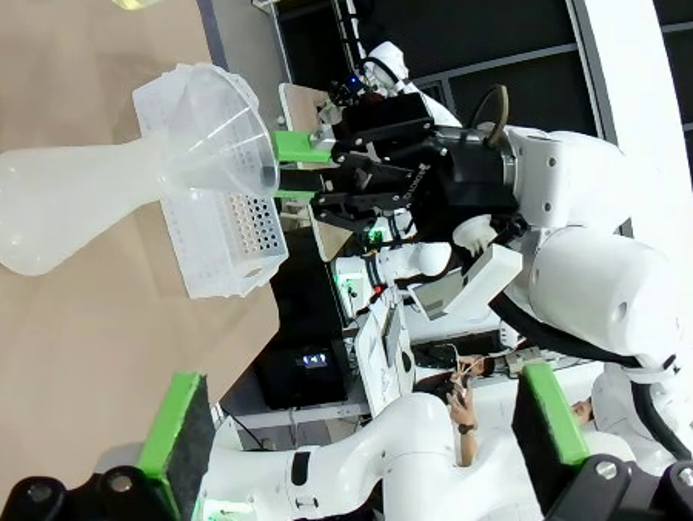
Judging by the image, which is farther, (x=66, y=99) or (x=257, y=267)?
(x=257, y=267)

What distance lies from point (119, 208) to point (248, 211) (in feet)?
1.678

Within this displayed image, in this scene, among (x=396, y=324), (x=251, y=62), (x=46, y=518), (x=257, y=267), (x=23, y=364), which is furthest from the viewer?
(x=251, y=62)

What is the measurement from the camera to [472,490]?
70.6 centimetres

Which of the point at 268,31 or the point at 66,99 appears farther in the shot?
the point at 268,31

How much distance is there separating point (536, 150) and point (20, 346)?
0.424 m

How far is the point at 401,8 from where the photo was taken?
4.534 m

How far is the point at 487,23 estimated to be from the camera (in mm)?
4403

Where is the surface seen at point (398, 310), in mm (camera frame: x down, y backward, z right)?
(242, -2661, 246)

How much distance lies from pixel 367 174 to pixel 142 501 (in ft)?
1.055

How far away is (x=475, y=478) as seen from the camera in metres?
0.718

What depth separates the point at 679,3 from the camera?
3703mm

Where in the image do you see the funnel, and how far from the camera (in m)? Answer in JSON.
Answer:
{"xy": [207, 131], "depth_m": 0.344}

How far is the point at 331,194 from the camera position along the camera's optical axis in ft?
1.347

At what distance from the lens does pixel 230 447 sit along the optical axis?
2.967 ft

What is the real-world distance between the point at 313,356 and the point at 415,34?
3110 millimetres

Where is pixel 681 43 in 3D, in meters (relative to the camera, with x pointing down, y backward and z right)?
(-1.769, -3.796, 2.783)

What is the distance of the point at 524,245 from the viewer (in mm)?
396
